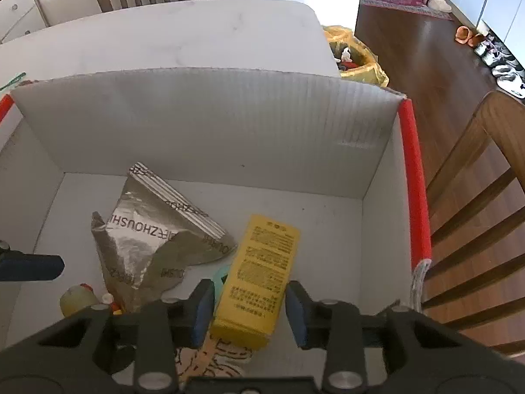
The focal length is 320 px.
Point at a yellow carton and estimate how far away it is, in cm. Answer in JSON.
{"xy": [258, 276], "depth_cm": 13.9}
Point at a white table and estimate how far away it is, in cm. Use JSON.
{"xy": [171, 34], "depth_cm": 38.4}
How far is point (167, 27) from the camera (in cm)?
39.4
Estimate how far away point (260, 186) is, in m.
0.250
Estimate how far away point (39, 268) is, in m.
0.162
